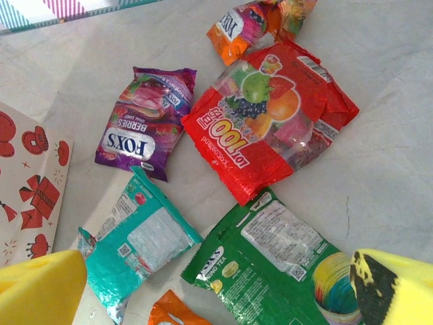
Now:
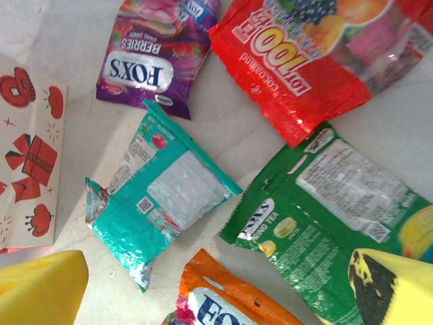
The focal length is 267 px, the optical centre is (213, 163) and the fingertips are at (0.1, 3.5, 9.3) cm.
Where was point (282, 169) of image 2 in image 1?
[233, 223]
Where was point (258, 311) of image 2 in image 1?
out of view
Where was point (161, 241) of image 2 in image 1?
[135, 280]
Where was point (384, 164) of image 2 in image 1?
[309, 220]
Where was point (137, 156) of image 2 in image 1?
[122, 210]
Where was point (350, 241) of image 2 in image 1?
[278, 280]
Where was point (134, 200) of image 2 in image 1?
[116, 246]
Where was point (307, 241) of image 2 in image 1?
[246, 280]
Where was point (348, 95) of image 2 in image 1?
[275, 169]
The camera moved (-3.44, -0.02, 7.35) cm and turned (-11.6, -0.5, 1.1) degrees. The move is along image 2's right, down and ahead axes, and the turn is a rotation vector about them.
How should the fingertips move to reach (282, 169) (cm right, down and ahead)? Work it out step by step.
Match in image 1: (233, 223)
Lens distortion: small
Corrected for the turn = (233, 223) rotated by (11.6, 0.5, -1.1) degrees = (235, 168)
Parallax in x = 235 − 282 = -47 px
Pixels from centre = 235 − 213 = 22 px
Depth = (focal length × move right − pixels from centre × move ahead) / parallax = (267 × (-3.44) − 22 × 7.35) / (-47) = (-918.48 − 161.7) / (-47) = -1080.18 / (-47) = 23.0 cm
Right of the camera = (x − centre x) × depth / focal length = (282 − 213) × 23.0 / 267 = 5.9 cm
Down from the camera = (y − centre y) × depth / focal length = (169 − 163) × 23.0 / 267 = 0.5 cm
Offset = (right, down, depth) − fingertips = (5.9, 0.5, 23.0) − (0.1, 3.5, 9.3) = (5.8, -3.0, 13.7) cm
Between the fingers? no
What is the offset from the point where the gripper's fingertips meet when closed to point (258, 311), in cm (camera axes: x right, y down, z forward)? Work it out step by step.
Match in image 1: out of view, so can't triangulate
Depth ≈ 21.6 cm
Right of the camera = (x − centre x) × depth / focal length = (258 − 213) × 21.6 / 267 = 3.6 cm
Down from the camera = (y − centre y) × depth / focal length = (311 − 163) × 21.6 / 267 = 12.0 cm
Offset = (right, down, depth) − fingertips = (3.6, 12.0, 21.6) − (0.1, 3.5, 9.3) = (3.5, 8.5, 12.3) cm
Between the fingers? no
